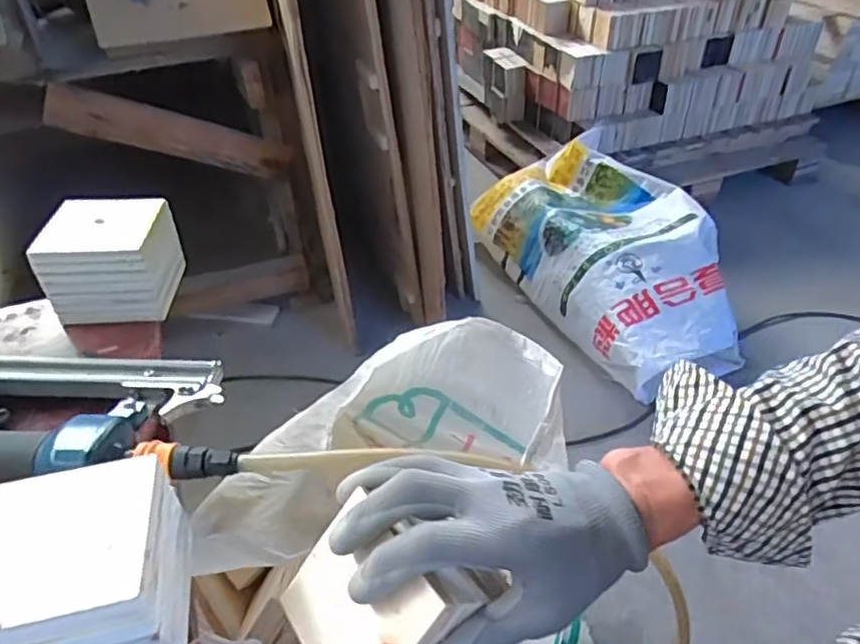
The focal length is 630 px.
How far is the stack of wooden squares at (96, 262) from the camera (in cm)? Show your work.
Endpoints: (27, 260), (185, 260)
Real size ≈ 14.1 cm
Apparent size = 185 - 27 = 158 px
Depth = focal length × real size / apparent size = 630 × 14.1 / 158 = 56.2 cm
